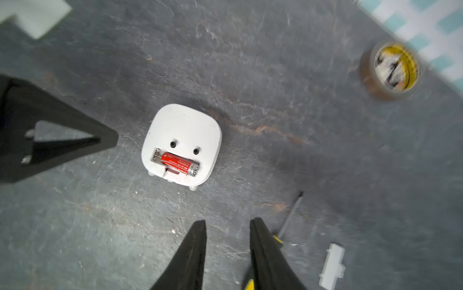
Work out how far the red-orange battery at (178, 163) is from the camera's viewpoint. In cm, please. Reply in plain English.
Roughly 19.5 centimetres.
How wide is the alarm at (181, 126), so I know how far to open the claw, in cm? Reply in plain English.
About 9.1 centimetres, judging by the image.
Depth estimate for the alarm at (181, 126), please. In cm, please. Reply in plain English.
It's about 20.5 centimetres away.
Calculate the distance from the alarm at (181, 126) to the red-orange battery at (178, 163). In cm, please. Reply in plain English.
Best guess: 4.3 centimetres.
